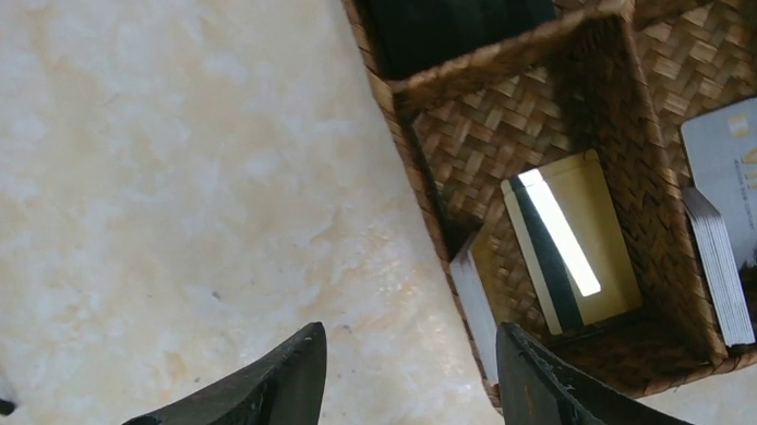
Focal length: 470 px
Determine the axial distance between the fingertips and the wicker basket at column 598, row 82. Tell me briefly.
12.1 cm more.
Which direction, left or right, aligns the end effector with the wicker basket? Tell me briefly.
Easy: right.
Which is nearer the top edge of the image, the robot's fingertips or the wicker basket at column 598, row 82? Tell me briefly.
The wicker basket at column 598, row 82 is closer to the top edge than the robot's fingertips.
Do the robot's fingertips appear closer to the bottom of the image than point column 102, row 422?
No.
